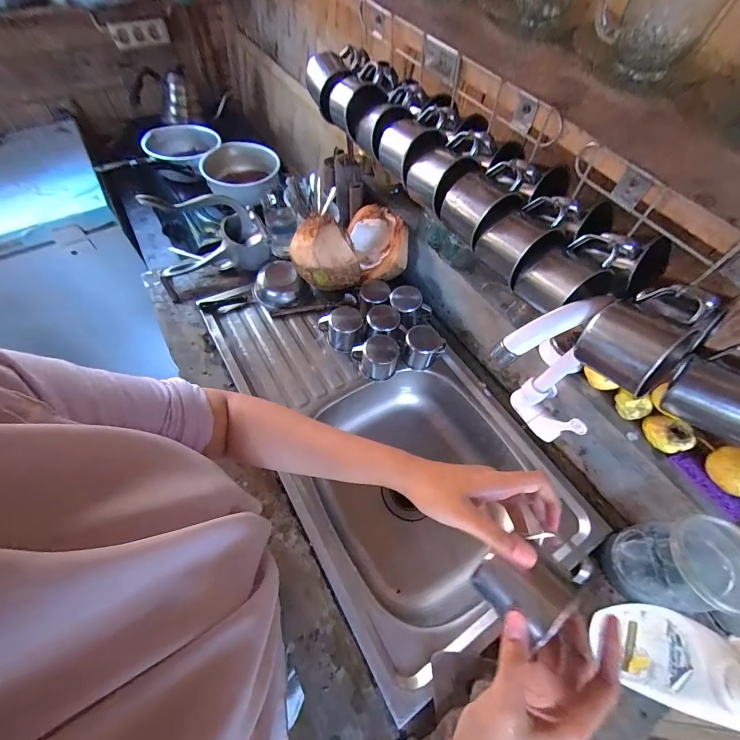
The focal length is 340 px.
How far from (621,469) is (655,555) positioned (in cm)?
12.5

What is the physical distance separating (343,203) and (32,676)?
84.0cm

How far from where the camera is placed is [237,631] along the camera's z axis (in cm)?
21.3

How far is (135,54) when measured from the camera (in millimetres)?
1148

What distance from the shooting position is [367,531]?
62.0 cm

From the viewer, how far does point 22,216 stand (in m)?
0.962

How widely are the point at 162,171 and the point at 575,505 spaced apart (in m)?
1.190

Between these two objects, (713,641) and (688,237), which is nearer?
(688,237)

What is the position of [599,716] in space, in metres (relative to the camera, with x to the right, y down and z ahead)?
(0.159, 0.240, 0.235)

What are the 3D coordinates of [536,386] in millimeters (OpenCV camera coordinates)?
(249, 25, 508)

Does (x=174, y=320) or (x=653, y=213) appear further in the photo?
(x=174, y=320)

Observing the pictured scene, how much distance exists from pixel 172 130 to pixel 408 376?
1027 millimetres

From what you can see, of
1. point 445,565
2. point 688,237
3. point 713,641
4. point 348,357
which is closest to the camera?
point 688,237

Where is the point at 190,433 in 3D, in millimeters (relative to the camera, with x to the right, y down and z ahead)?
(-168, 59, 317)

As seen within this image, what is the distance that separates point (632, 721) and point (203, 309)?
3.007 ft

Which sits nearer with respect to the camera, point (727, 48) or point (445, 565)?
point (727, 48)

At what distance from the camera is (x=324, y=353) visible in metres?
0.729

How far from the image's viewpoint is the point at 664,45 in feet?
1.003

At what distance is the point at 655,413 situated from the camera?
19.04 inches

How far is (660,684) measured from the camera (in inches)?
13.81

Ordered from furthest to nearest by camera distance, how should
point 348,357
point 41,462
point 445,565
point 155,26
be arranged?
1. point 155,26
2. point 348,357
3. point 445,565
4. point 41,462

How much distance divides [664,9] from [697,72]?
0.065 meters

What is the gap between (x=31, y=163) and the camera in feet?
3.504
